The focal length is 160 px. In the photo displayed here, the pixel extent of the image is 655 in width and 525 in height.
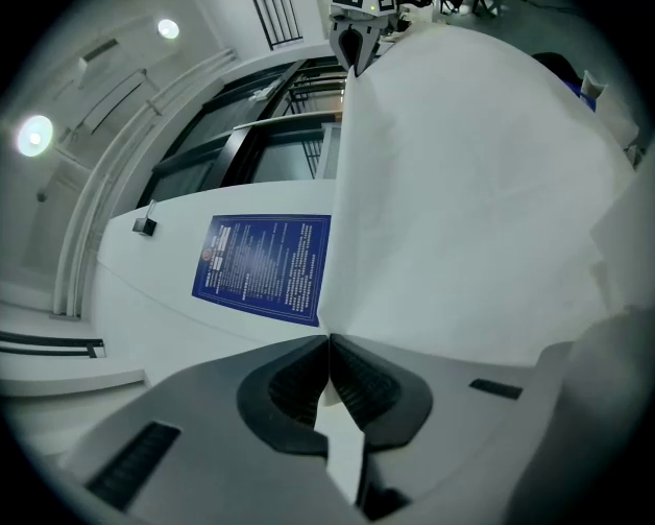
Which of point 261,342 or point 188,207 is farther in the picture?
point 188,207

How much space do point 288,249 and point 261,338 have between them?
26.7cm

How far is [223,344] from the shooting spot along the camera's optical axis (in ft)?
1.403

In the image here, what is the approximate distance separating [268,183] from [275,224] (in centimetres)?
19.8

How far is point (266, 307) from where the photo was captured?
42.2 centimetres

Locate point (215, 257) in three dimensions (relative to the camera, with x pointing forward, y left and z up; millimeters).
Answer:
(485, 390, 16)

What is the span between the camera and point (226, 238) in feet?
1.615

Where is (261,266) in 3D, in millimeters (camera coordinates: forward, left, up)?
(447, 195, -13)

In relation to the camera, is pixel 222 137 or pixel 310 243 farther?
pixel 222 137

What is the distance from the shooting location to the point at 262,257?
0.452m

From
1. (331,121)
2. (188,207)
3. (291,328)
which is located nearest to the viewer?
(291,328)

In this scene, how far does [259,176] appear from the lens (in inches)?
50.85

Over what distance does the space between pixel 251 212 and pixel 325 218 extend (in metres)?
0.265

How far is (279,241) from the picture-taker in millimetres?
454

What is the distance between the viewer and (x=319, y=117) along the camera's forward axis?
110.5 centimetres

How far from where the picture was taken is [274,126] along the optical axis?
119.0cm

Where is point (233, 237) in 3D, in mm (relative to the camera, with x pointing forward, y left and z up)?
(488, 320, 83)

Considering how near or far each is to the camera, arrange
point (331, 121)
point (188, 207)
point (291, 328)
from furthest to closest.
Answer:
point (331, 121), point (188, 207), point (291, 328)

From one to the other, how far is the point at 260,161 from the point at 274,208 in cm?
127.5

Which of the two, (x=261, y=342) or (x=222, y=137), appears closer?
(x=261, y=342)

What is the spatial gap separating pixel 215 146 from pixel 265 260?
1950mm

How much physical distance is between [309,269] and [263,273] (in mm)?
139

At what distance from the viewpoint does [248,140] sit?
45.62 inches
